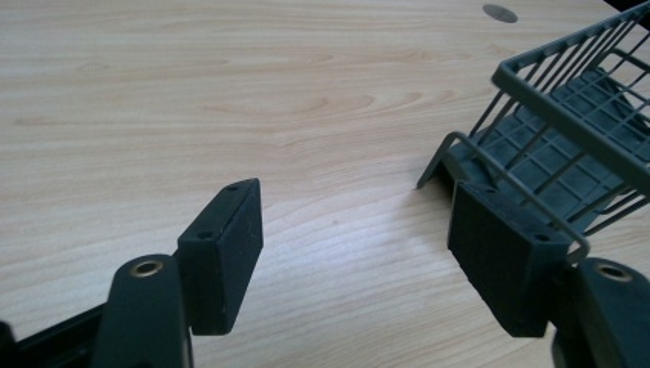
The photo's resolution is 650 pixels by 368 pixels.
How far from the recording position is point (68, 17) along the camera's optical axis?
0.292 meters

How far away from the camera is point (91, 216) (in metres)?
0.190

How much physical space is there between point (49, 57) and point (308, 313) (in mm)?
278

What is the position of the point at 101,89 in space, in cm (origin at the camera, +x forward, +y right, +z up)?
(24.8, -16.7, 7.1)

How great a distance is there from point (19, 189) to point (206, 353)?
14.7 centimetres

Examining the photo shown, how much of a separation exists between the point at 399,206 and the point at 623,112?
0.696ft

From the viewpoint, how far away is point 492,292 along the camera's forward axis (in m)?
0.079

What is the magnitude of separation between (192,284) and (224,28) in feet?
1.024

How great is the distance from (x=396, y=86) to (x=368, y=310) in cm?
21.0

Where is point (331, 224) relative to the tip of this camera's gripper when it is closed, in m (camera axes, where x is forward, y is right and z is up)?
(0.101, -0.005, -0.018)

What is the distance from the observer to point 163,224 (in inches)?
7.68

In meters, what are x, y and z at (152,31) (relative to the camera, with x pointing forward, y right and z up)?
(0.300, -0.157, 0.139)

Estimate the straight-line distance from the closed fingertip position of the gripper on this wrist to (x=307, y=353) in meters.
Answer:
0.098

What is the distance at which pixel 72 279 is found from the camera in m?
0.170

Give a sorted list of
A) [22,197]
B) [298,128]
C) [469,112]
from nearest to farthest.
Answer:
[22,197] → [298,128] → [469,112]

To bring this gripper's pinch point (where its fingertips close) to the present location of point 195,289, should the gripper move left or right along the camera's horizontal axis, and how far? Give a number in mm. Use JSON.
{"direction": "left", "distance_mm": 37}

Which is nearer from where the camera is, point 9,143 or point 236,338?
point 236,338

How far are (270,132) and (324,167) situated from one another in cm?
5.0

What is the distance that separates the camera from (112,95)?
0.246 m

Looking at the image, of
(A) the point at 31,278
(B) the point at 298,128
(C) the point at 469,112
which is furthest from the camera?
(C) the point at 469,112

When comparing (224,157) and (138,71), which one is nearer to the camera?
(224,157)

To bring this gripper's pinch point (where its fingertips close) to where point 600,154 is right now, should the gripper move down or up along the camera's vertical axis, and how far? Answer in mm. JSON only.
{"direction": "up", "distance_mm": 20}

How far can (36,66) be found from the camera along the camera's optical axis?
0.821ft

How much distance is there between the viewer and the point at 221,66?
287 millimetres

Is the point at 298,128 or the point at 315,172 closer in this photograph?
the point at 315,172

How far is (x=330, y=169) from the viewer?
240mm

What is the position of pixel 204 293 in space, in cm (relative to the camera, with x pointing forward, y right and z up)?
(7.2, -2.6, -2.4)
